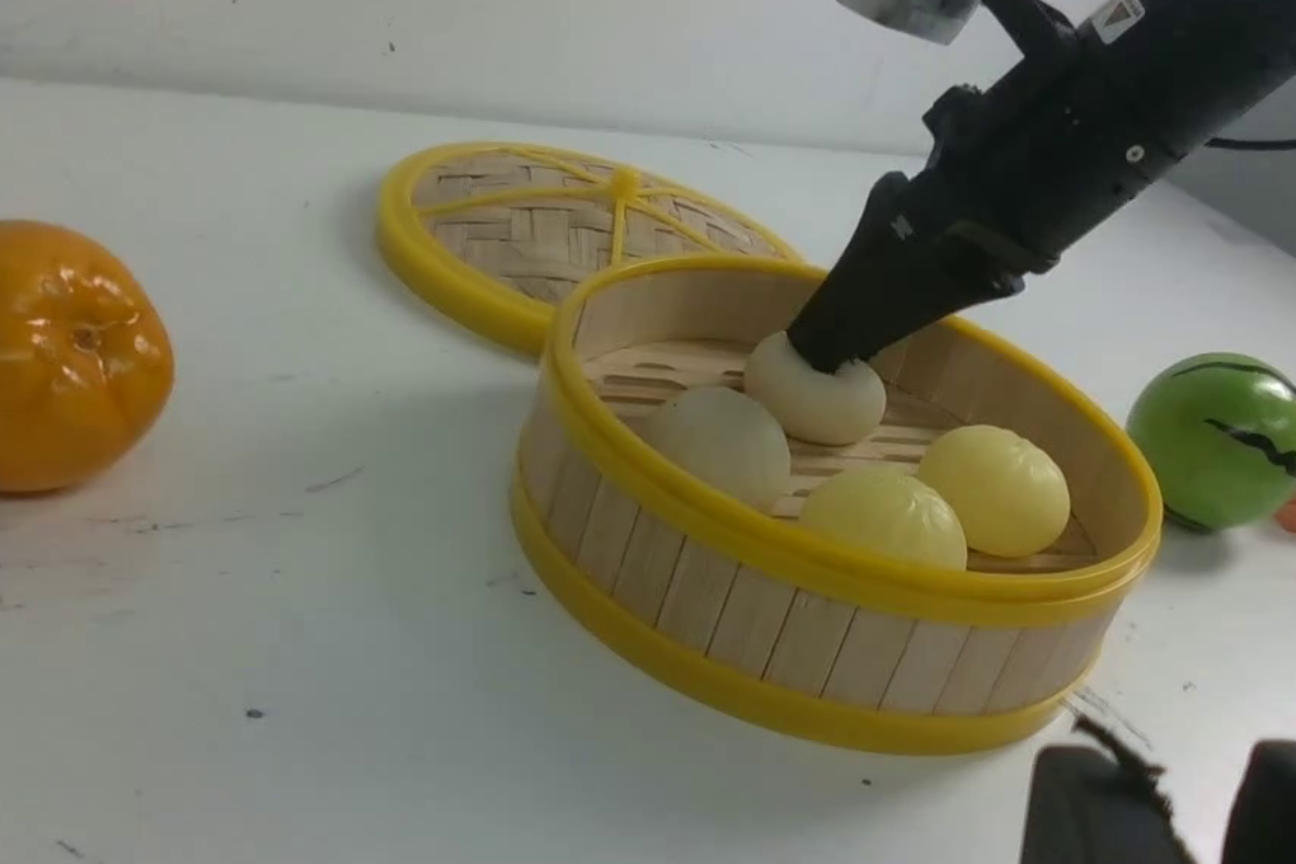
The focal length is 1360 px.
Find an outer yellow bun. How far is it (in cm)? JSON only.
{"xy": [987, 469], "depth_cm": 48.3}
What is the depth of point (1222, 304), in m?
0.930
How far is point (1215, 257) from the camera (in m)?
1.022
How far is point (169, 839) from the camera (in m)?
0.328
